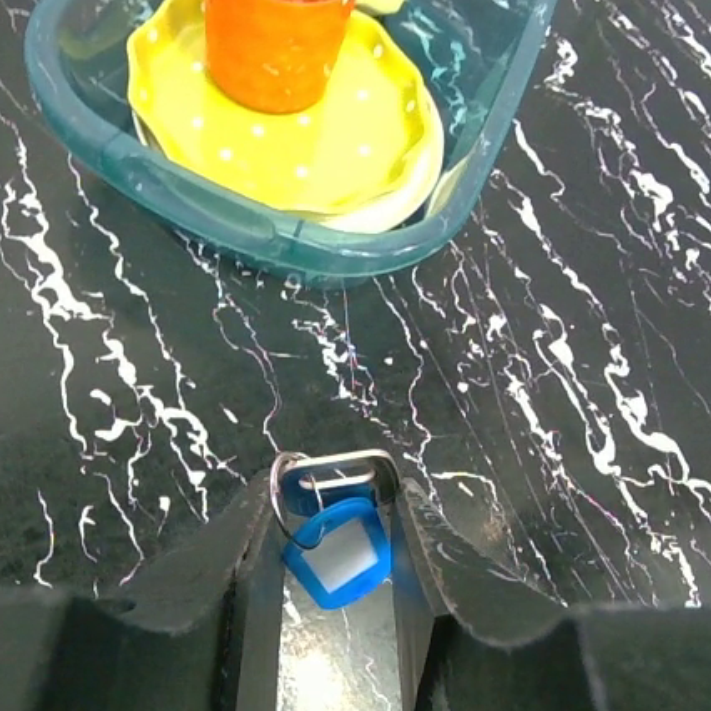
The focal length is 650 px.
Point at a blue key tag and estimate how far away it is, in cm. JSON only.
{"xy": [337, 554], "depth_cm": 13.4}
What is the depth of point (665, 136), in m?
0.544
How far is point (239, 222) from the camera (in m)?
0.317
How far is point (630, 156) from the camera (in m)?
0.523
